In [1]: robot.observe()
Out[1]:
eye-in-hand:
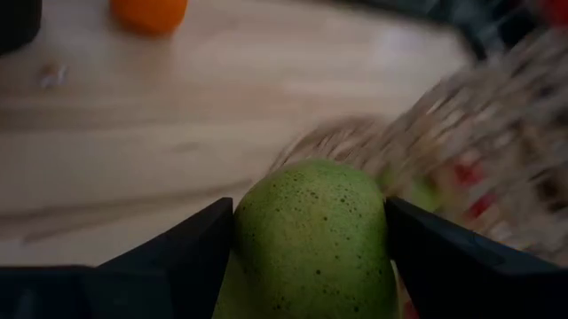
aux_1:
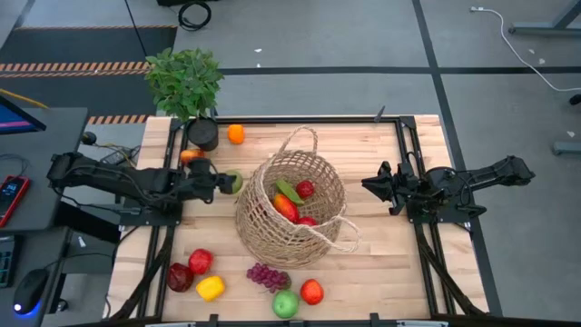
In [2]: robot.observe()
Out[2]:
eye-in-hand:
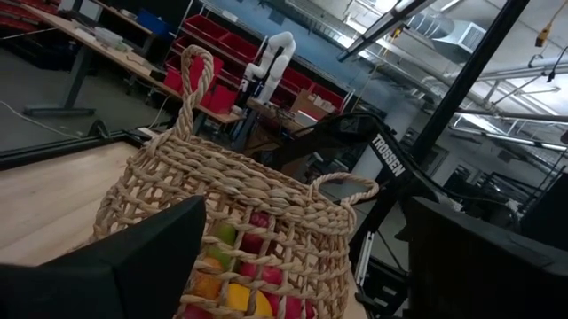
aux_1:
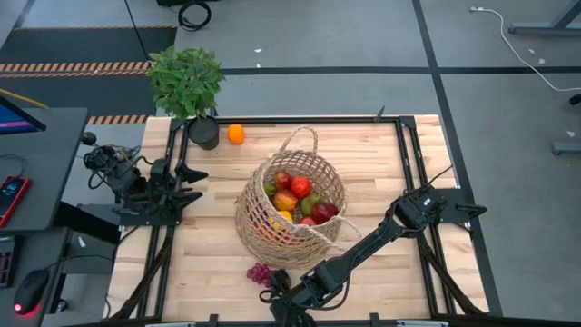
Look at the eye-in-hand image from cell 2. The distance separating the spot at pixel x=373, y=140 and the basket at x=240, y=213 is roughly 0.374 m.
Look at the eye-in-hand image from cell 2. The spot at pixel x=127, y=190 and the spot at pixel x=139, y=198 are 0.024 m apart.
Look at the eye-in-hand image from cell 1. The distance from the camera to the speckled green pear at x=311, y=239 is 0.083 m.
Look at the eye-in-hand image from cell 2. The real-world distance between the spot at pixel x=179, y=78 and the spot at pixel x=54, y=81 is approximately 2.137 m.
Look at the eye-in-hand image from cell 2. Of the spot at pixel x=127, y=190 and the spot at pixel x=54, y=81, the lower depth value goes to the spot at pixel x=127, y=190.
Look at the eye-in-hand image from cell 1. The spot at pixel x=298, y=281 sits 0.080 m from the camera.
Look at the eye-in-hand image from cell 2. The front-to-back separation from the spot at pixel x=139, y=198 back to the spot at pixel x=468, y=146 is 4.712 m.
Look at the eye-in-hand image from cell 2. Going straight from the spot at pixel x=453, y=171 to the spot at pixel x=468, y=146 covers 0.497 m.
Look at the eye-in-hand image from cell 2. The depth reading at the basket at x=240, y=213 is 0.249 m.
